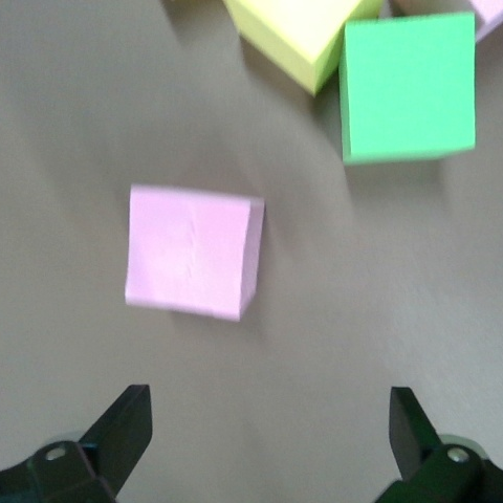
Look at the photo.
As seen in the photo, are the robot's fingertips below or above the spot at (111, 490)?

The robot's fingertips appear above the spot at (111, 490) in the photo.

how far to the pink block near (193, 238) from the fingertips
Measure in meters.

The straight-line distance between the gripper tips and the pink block near (193, 238) is 0.094 m.

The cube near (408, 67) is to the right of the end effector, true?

Yes.

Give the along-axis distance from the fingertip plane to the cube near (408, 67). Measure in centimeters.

The along-axis distance from the fingertips to the cube near (408, 67) works out to 3.9 cm.

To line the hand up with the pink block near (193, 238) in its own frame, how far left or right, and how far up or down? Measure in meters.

The sideways and vertical offset from the gripper's axis to the pink block near (193, 238) is 0.042 m to the left and 0.067 m up.

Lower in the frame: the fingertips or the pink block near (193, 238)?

In the frame, the fingertips appear lower than the pink block near (193, 238).

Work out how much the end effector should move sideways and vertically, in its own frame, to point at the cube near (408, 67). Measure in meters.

The in-plane displacement from the gripper axis to the cube near (408, 67) amounts to 0.063 m to the right and 0.148 m up.

